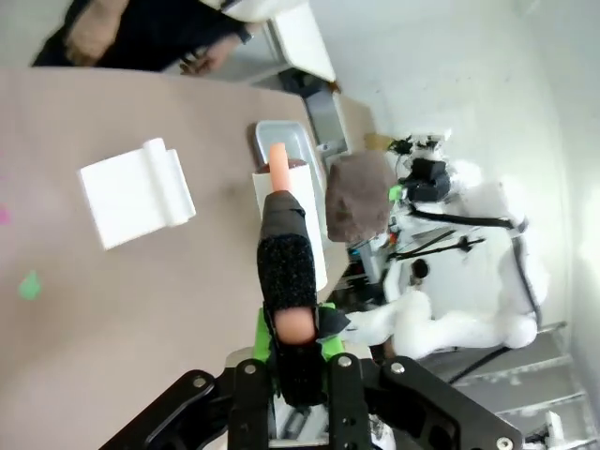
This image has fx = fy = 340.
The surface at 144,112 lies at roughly 45.1 centimetres from the camera.
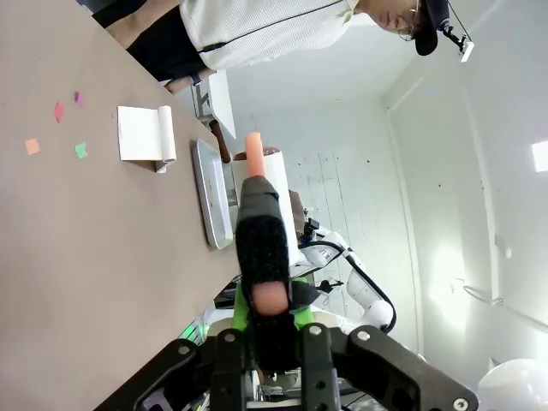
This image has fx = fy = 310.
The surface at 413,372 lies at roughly 8.3 centimetres from the camera.
